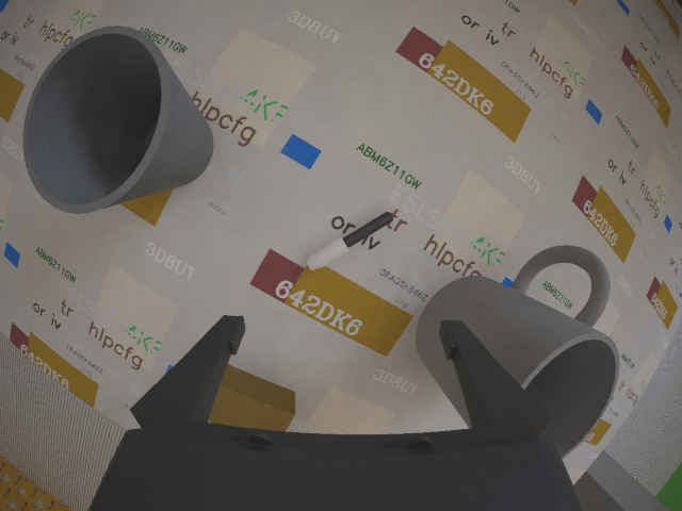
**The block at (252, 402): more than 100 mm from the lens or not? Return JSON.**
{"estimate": true}

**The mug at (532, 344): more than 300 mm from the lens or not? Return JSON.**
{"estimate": false}

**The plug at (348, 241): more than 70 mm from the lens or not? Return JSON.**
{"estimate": true}

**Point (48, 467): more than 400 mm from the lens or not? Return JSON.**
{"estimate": true}

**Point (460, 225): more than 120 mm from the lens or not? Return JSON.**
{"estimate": true}

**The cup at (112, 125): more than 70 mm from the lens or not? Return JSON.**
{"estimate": true}

